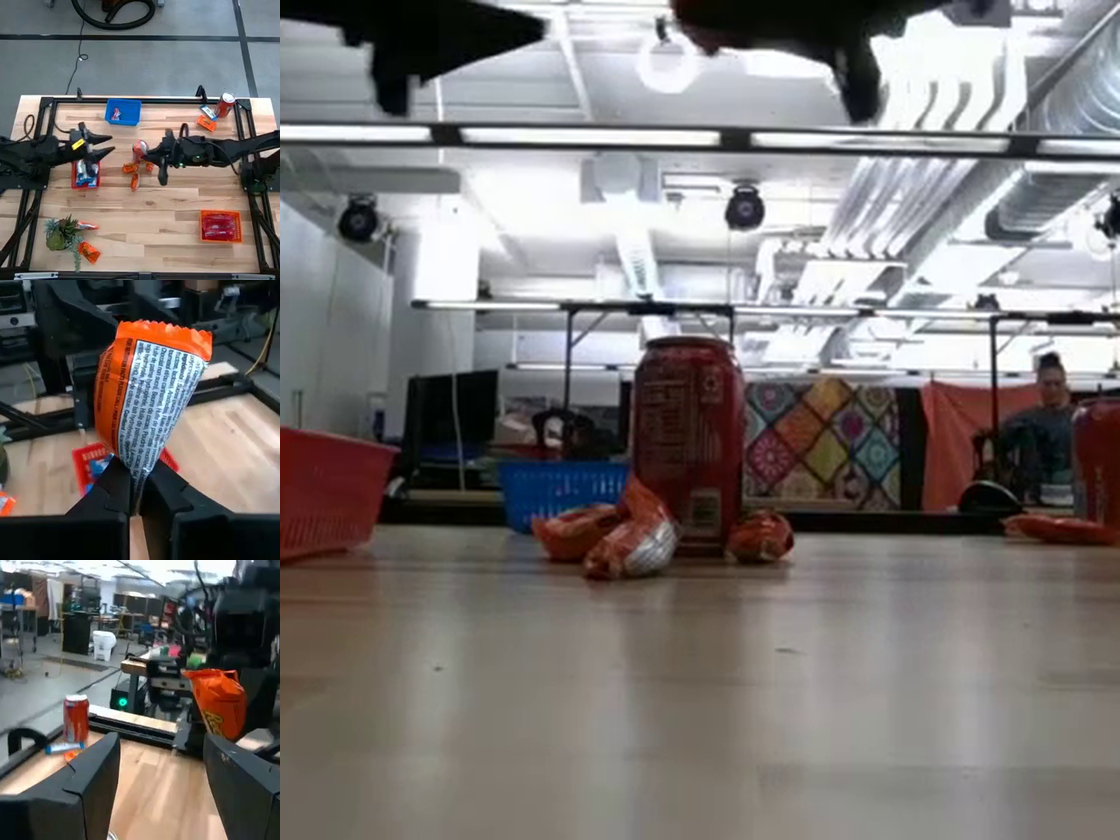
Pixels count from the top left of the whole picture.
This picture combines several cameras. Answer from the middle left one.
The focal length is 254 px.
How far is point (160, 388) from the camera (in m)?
0.079
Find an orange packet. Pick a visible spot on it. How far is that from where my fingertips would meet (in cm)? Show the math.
Where the fingertips would meet: at (138, 462), depth ≈ 10.9 cm
Orange packet: at (154, 389), depth ≈ 7.9 cm
Ahead = object depth − fingertip depth = 7.9 − 10.9 = -3.0 cm
Right of the fingertips ≈ 0.2 cm
Down from the fingertips ≈ -2.8 cm
Straight-line distance = √(ahead² + right² + down²) = √((-3.0)² + 0.2² + (-2.8)²) = 4.1 cm
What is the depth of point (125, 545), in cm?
3.6
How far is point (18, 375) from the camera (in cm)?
309.5
